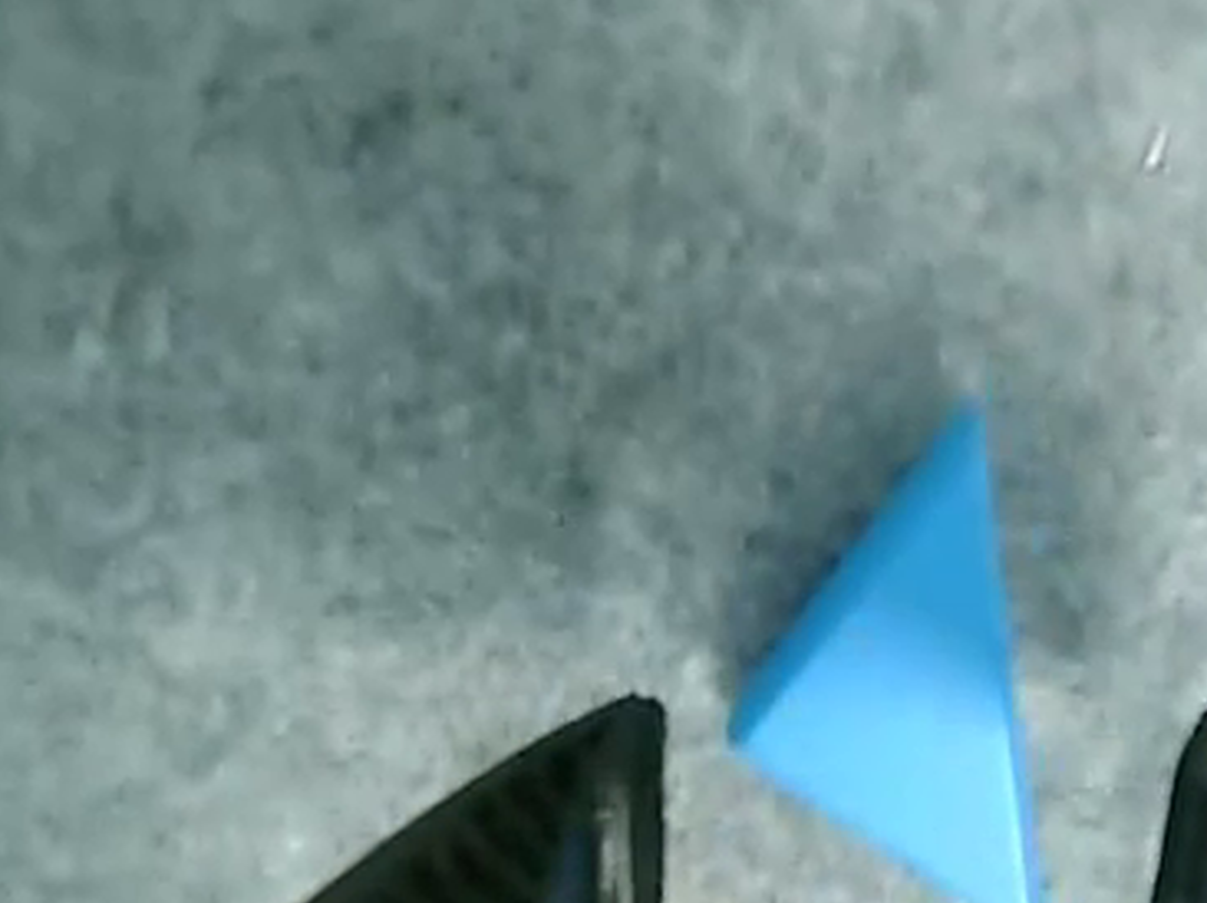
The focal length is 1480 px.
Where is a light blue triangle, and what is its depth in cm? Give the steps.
Location: (915, 680)
Edge pixels: (737, 705), (1012, 672)
Span in pixels = sqrt((1012 - 737)^2 + (705 - 672)^2) = 277 px
Physical span ≈ 2.4 cm
Depth = focal length * physical span / span in pixels = 1480 * 2.4 / 277 = 12.8 cm
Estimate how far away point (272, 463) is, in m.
0.129
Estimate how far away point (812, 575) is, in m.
0.131
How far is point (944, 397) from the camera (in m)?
0.128
